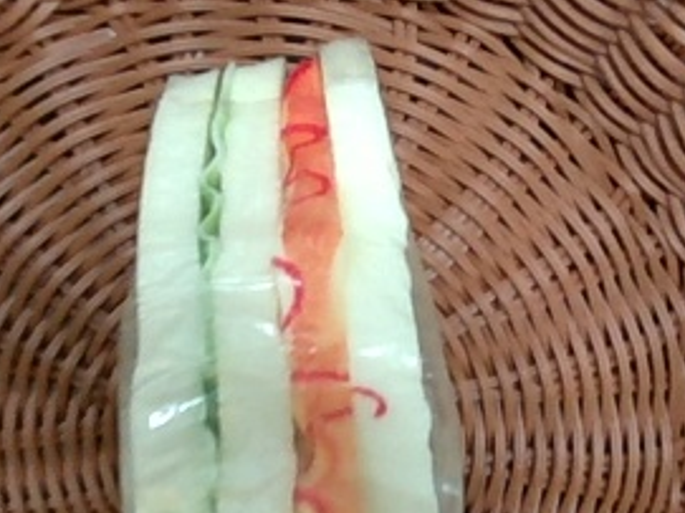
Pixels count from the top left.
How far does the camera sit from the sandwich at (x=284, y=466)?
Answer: 150 millimeters
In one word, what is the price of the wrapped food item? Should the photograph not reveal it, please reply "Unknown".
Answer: Unknown
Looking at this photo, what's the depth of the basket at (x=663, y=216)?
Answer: 237 millimeters
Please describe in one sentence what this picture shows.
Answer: The picture shows a sandwich in clear plastic wrapping, with green and orange fillings between slices of white bread, resting on a brown woven surface that resembles a basket.
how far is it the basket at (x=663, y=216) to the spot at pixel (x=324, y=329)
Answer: 112 millimeters
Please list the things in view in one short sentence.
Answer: A wrapped sandwich and a brown woven basket are in view.
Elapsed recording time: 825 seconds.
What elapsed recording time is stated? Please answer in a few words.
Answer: 825 seconds
